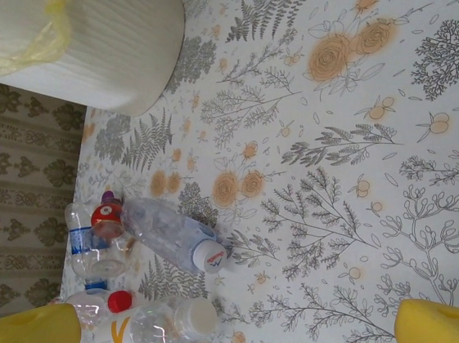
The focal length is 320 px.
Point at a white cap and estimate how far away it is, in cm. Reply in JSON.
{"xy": [209, 256], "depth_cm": 31.8}
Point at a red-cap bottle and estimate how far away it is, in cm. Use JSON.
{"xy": [119, 300], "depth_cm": 46.6}
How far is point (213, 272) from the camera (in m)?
0.33
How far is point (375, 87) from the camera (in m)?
0.26
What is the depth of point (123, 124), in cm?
59.0
